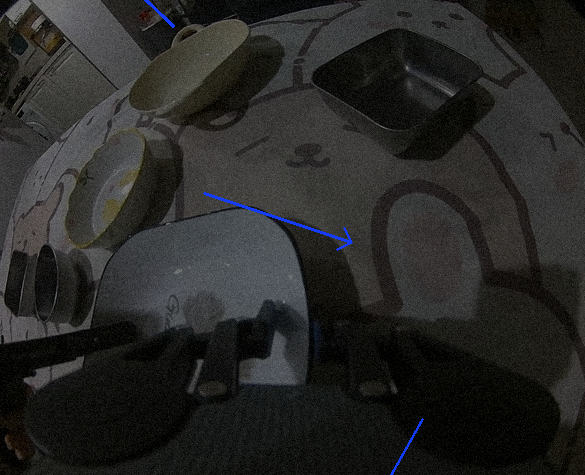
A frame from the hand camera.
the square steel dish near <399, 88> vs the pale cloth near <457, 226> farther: The square steel dish
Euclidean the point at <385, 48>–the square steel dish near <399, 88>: 5.6 cm
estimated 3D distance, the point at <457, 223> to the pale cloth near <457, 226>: 0.3 cm
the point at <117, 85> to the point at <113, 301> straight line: 241.4 cm
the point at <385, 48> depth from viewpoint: 21.8 cm
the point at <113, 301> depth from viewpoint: 18.3 cm
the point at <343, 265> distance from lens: 18.5 cm
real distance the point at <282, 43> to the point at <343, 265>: 31.2 cm
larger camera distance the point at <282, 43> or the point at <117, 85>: The point at <117, 85>
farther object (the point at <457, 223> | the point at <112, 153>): The point at <112, 153>
